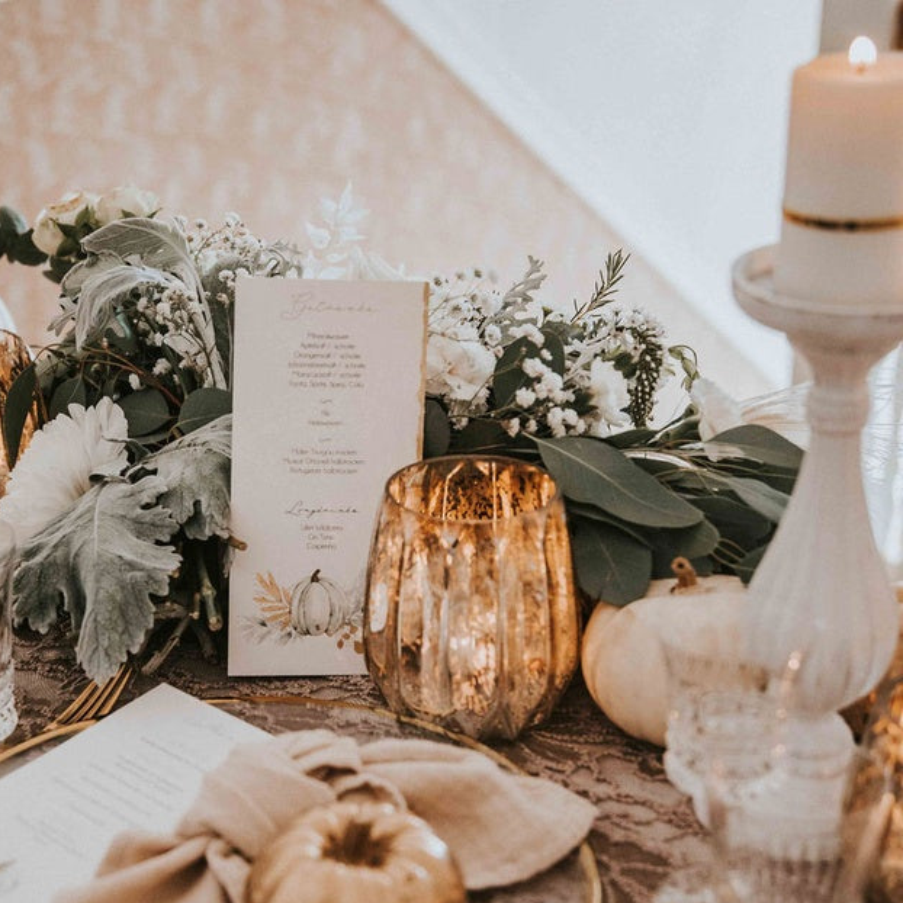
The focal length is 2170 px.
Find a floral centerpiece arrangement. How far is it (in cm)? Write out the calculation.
Pixel: (487, 391)
Edge pixels: (10, 402), (800, 455)
Apparent size = √((800 − 10)² + (455 − 402)²) = 792 px
Real size ≈ 42.3 cm
Depth = focal length × real size / apparent size = 2170 × 42.3 / 792 = 115.9 cm
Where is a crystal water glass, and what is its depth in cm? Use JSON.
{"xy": [786, 876], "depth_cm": 85.1}
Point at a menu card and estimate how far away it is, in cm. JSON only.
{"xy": [47, 822], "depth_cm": 98.6}
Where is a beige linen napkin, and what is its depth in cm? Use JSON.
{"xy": [202, 892], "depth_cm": 90.2}
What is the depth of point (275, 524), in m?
1.128
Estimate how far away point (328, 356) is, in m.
1.114
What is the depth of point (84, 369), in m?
1.228
